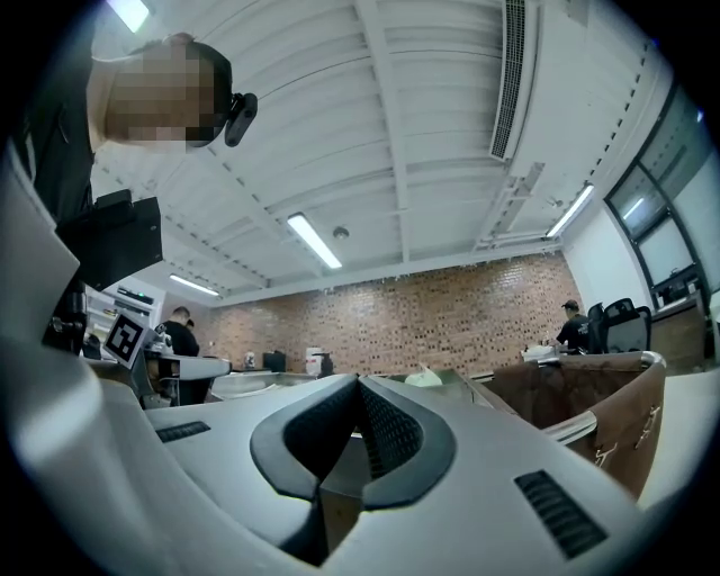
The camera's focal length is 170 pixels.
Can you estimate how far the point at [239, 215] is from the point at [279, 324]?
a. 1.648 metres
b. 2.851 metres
b.
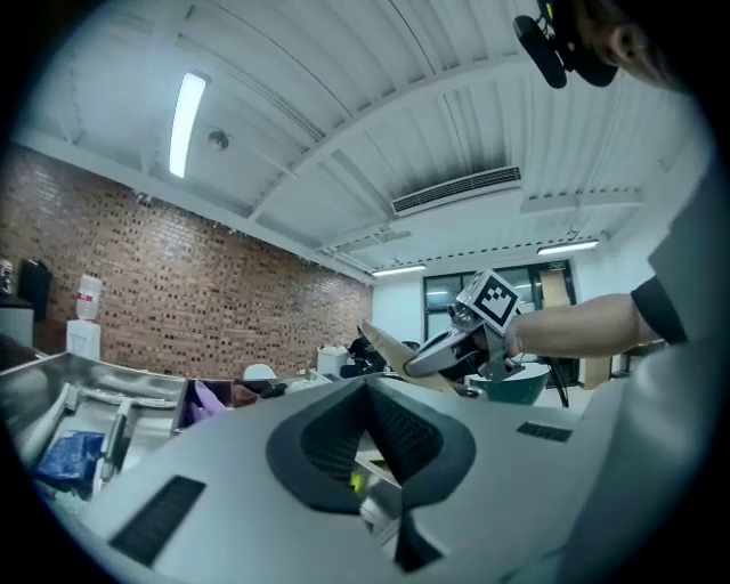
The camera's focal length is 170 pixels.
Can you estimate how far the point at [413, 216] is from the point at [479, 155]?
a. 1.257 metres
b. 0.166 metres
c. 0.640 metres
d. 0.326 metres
a.
